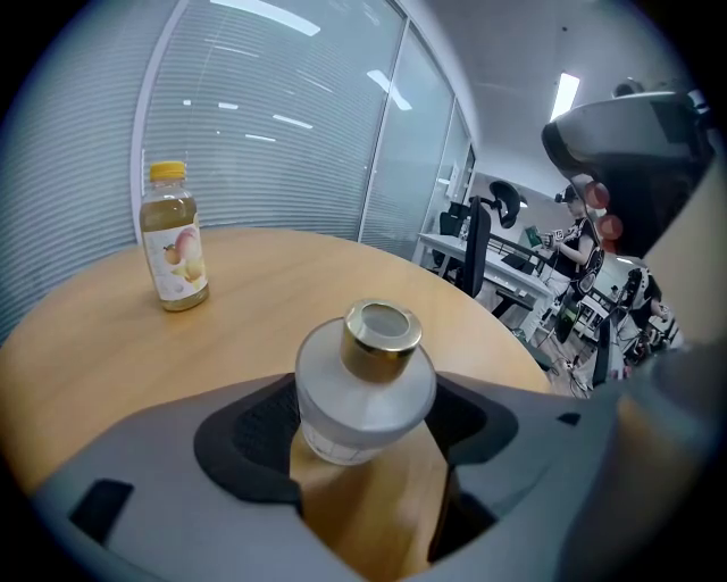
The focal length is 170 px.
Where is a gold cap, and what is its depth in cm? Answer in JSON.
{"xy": [382, 334], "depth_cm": 5.5}
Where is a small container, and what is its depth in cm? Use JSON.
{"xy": [365, 373], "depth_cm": 5.6}
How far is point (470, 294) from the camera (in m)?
0.59
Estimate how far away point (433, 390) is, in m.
0.06
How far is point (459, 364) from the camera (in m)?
0.18
